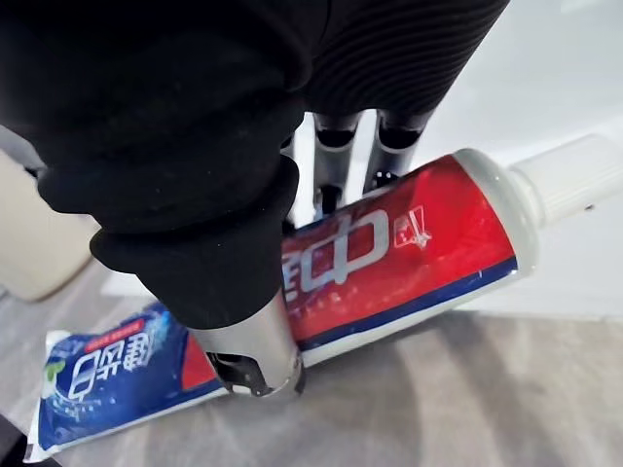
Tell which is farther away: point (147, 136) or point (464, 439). point (464, 439)
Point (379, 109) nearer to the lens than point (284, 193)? nope
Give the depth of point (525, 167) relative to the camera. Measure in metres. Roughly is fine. 0.10 m
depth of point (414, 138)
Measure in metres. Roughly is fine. 0.11 m
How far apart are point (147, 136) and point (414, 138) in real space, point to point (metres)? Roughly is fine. 0.10 m
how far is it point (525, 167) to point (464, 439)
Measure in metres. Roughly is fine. 0.09 m
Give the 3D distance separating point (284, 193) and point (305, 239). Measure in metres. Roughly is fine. 0.05 m
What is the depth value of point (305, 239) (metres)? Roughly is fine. 0.11 m
